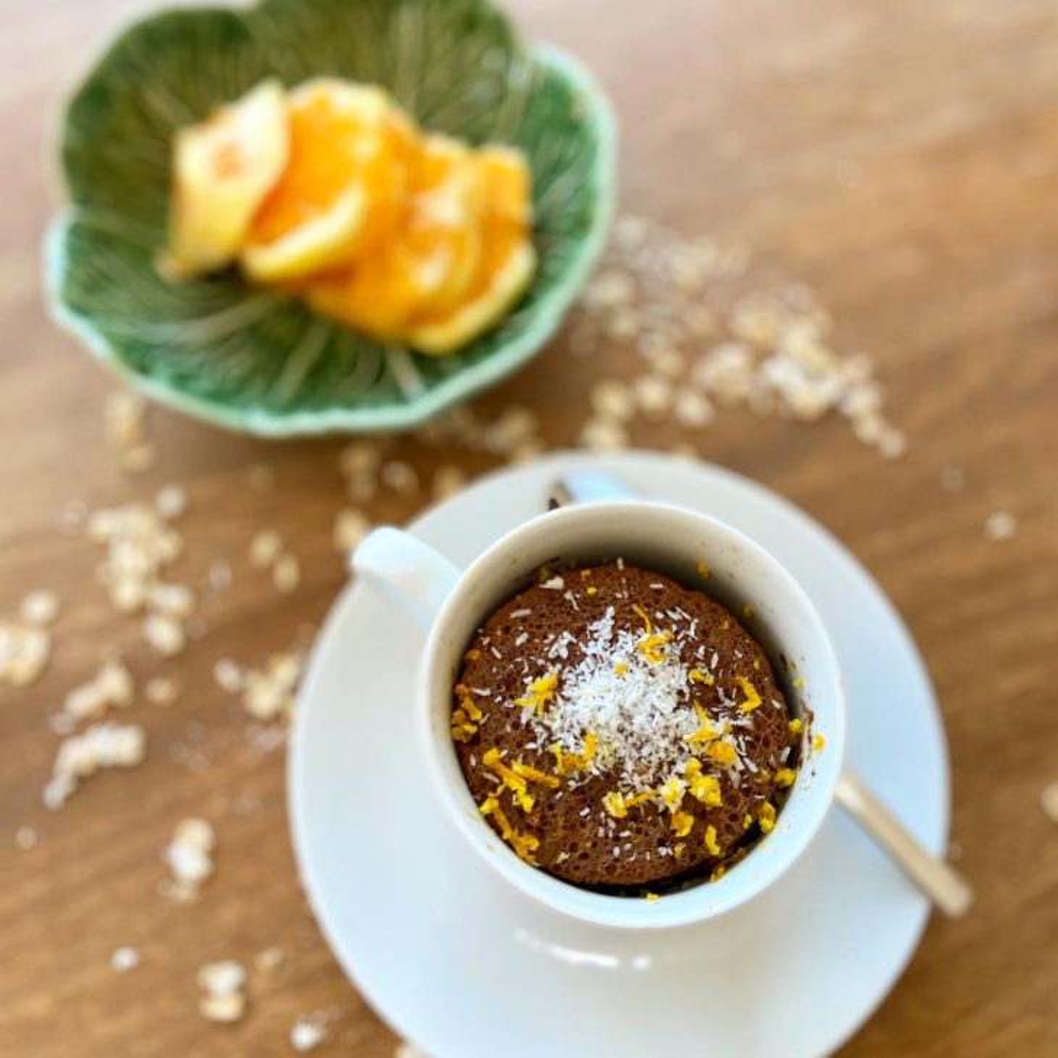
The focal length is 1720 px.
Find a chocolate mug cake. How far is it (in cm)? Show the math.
Position in the image: (622, 729)
Edges: (474, 639), (773, 822)
Size in pixels = √((773 − 474)² + (822 − 639)²) = 351 px
Actual size ≈ 7.2 cm
Distance from the camera = focal length × actual size / size in pixels = 1720 × 7.2 / 351 = 35.3 cm
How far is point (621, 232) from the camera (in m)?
0.513
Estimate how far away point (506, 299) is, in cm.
47.4
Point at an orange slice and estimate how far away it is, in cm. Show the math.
Position in the image: (493, 261)
Edges: (452, 351), (523, 158)
Size in pixels = √((523 − 452)² + (351 − 158)²) = 206 px
Actual size ≈ 5.7 cm
Distance from the camera = focal length × actual size / size in pixels = 1720 × 5.7 / 206 = 47.6 cm
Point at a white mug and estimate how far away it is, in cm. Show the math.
Position in the image: (665, 555)
Edges: (378, 529), (831, 803)
Size in pixels = √((831 − 378)² + (803 − 529)²) = 529 px
Actual size ≈ 10.9 cm
Distance from the camera = focal length × actual size / size in pixels = 1720 × 10.9 / 529 = 35.4 cm
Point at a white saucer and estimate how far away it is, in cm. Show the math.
Position in the image: (550, 958)
Edges: (294, 836), (944, 831)
Size in pixels = √((944 − 294)² + (836 − 831)²) = 650 px
Actual size ≈ 15.0 cm
Distance from the camera = focal length × actual size / size in pixels = 1720 × 15.0 / 650 = 39.7 cm
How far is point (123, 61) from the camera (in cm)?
48.3
